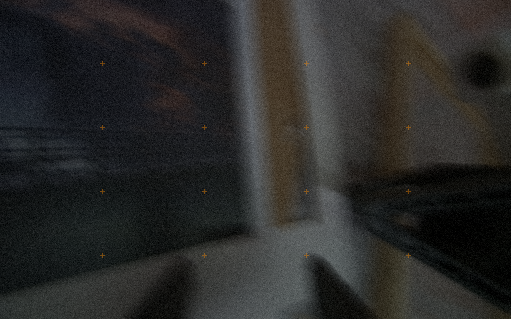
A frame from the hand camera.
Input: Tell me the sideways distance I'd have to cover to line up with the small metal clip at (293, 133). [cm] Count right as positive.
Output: 3.7
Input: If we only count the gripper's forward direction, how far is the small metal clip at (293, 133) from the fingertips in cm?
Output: 7.8
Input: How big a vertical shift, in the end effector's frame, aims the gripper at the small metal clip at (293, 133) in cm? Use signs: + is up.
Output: 4.3
